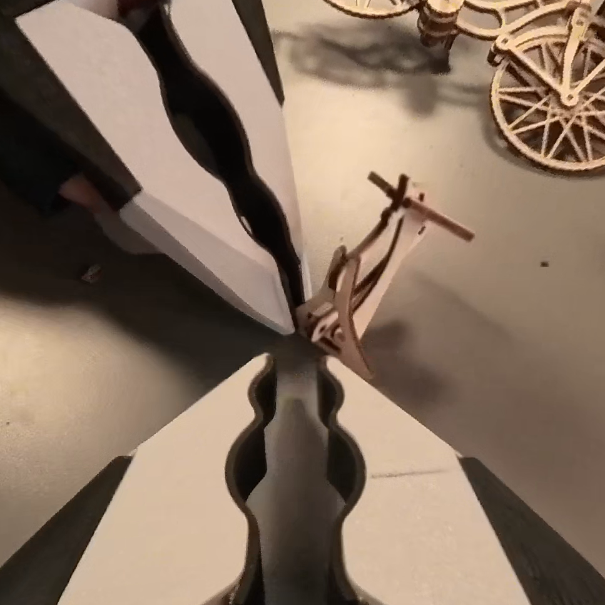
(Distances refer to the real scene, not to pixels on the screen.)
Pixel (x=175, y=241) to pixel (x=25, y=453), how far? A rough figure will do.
approximately 8cm

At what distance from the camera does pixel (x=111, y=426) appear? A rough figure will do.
approximately 15cm

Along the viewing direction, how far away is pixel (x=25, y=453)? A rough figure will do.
approximately 14cm

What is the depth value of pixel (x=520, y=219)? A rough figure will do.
approximately 22cm

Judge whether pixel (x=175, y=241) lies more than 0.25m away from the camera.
nope

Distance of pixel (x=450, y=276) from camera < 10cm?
nope

